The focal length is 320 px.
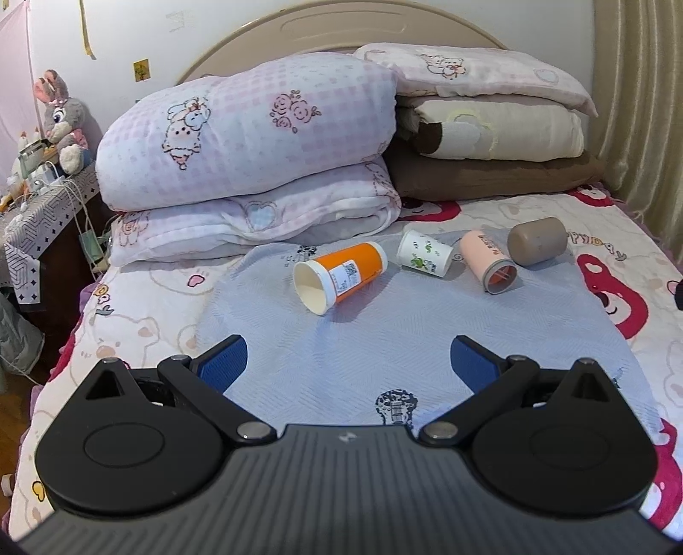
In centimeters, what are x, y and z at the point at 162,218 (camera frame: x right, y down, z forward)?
(-36.5, -8.8, 55.8)

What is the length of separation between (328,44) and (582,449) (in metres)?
1.083

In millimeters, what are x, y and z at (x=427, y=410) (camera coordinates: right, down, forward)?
(97, 172, 334)

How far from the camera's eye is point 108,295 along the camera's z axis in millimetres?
544

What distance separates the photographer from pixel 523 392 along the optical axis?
2.97 inches

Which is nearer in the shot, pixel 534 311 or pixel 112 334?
pixel 534 311

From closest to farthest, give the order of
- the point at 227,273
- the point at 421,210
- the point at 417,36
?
the point at 227,273 < the point at 421,210 < the point at 417,36

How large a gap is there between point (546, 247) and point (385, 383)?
0.357 metres

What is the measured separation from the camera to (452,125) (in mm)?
604

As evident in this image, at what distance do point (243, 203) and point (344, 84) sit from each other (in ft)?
0.986

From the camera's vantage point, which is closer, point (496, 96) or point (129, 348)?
point (129, 348)

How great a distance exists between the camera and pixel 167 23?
2.520 ft

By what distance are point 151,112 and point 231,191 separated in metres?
0.248

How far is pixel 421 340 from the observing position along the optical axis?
0.417m

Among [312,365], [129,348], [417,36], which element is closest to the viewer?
[312,365]

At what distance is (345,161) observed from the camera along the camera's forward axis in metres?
0.569

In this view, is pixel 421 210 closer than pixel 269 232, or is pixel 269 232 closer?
pixel 269 232

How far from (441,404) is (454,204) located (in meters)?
0.516

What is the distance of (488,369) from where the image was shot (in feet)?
0.325

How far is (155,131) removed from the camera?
481 millimetres

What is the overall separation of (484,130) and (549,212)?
263 mm

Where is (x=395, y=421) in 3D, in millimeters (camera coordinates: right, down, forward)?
(58, 182, 329)

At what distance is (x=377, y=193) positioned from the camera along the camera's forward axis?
591 millimetres
